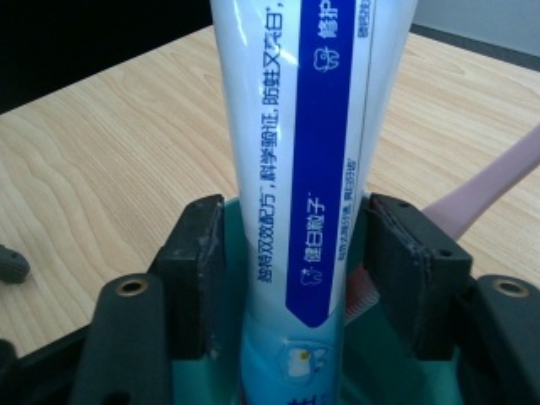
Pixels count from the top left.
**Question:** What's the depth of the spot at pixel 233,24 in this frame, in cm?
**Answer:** around 6.6 centimetres

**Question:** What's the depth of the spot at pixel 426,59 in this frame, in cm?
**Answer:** around 35.9 centimetres

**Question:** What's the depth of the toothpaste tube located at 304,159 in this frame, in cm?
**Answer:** around 7.2 centimetres

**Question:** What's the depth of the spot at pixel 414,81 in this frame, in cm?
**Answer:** around 33.6 centimetres

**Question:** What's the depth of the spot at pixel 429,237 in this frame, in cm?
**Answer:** around 7.7 centimetres

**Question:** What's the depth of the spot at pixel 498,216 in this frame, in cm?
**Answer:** around 22.7 centimetres

